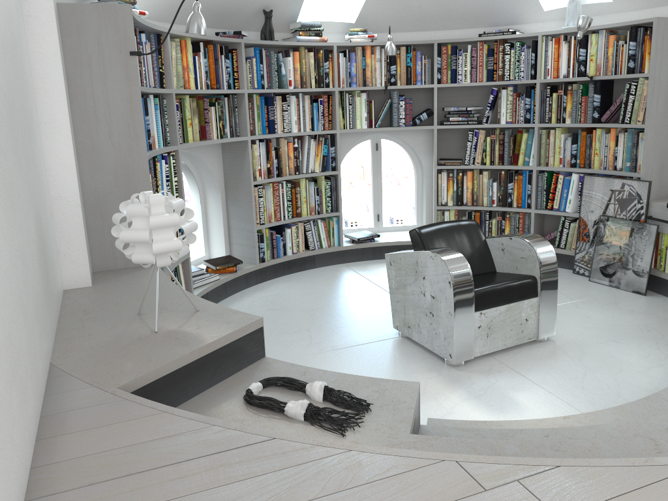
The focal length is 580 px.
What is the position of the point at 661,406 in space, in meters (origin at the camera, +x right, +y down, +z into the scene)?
(1.44, 0.77, 2.55)

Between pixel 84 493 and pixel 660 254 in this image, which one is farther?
pixel 660 254

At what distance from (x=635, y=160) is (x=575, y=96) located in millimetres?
746

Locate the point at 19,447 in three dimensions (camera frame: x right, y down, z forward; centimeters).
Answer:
(-71, 49, 131)

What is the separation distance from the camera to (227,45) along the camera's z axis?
181 inches

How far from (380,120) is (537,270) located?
2440mm

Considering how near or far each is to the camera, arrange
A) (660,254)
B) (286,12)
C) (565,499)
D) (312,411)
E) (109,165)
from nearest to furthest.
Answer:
(565,499)
(312,411)
(109,165)
(660,254)
(286,12)

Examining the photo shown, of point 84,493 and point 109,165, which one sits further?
point 109,165

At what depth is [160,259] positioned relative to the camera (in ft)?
7.39

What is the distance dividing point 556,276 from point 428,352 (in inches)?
36.5

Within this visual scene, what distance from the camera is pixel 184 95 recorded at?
4226 mm

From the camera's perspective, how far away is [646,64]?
436 centimetres

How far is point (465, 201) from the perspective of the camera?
5576mm

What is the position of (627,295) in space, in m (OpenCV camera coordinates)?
(2.26, 0.48, 4.46)

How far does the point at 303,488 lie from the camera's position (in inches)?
51.1

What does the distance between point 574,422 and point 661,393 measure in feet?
1.74

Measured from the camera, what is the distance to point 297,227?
5.36 metres

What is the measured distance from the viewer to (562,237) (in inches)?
204

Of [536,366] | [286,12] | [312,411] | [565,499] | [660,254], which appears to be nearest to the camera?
[565,499]

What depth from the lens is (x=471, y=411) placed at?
2.90 m

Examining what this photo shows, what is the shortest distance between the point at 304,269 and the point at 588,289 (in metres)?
2.45

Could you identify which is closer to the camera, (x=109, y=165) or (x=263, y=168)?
(x=109, y=165)

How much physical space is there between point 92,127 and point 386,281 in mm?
2830
